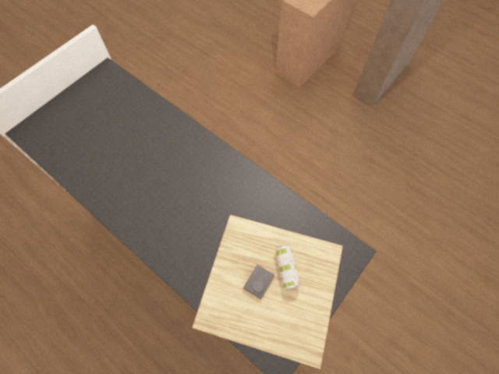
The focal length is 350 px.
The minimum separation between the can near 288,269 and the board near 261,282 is 0.02 metres.
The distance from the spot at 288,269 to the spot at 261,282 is 0.10 metres.
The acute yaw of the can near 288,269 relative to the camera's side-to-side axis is 80°.
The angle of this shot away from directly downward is 25°.
